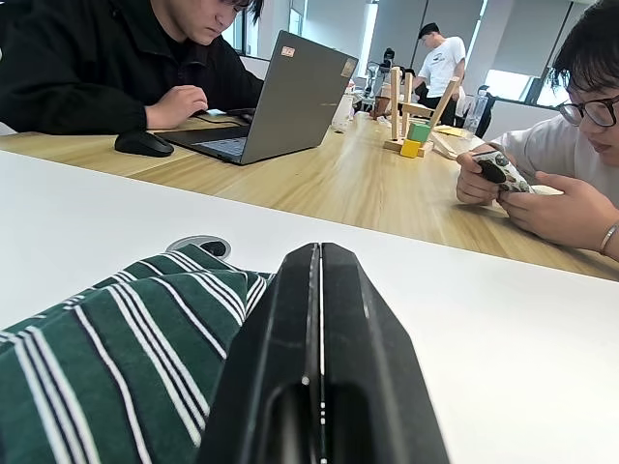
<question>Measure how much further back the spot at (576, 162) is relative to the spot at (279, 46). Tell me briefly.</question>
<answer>That's about 122 mm.</answer>
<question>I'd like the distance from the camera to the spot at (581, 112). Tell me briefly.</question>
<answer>Its depth is about 462 mm.</answer>
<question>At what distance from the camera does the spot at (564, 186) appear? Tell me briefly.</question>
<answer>Roughly 454 mm from the viewpoint.</answer>
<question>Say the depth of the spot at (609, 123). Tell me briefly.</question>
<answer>I'd estimate 439 mm.</answer>
